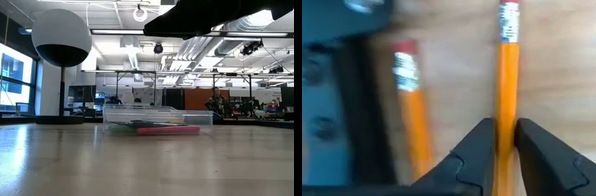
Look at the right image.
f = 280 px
[request] Quick one: lateral offset from the jaws to the orange pencil located at (507, 91)?
[reply] left: 0.001 m
[request] I'd like to know the vertical offset, gripper frame, from my fingers' line to the orange pencil located at (507, 91).
[reply] up: 0.014 m
[request] How far in the gripper's pointing direction does the orange pencil located at (507, 91) lie beyond the fingertips?
[reply] 0.008 m
